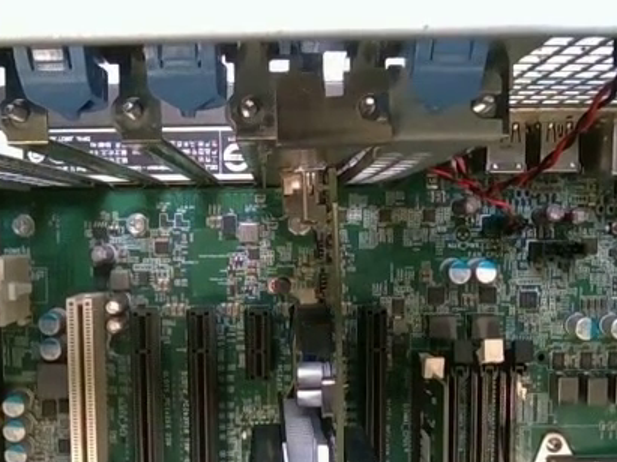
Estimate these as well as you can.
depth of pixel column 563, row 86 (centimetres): 15.7
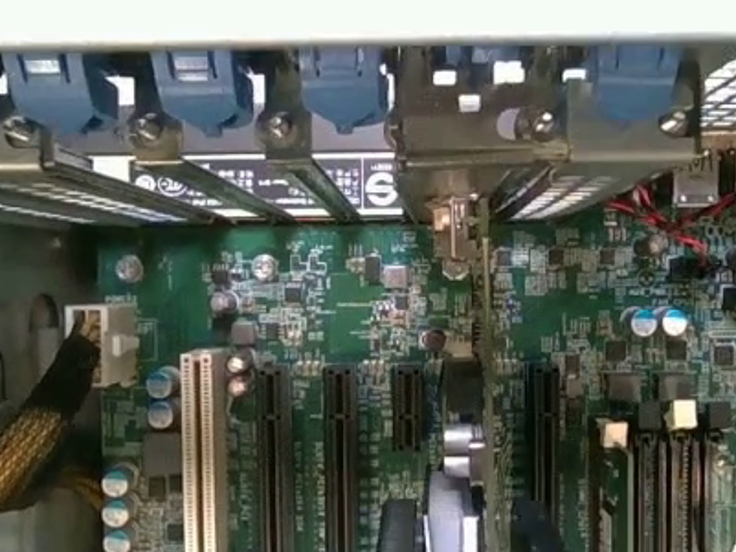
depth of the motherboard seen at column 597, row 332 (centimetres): 21.8
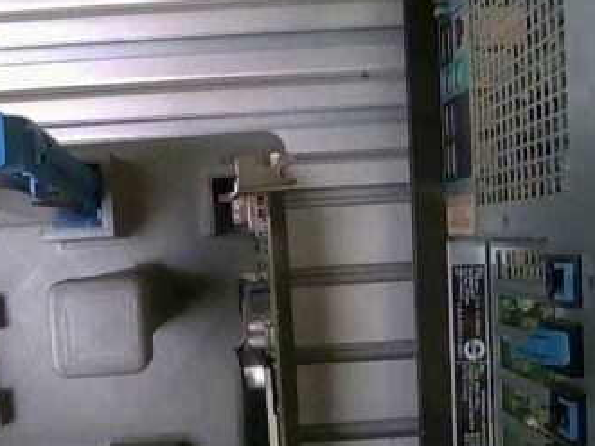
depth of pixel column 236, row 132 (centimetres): 35.7
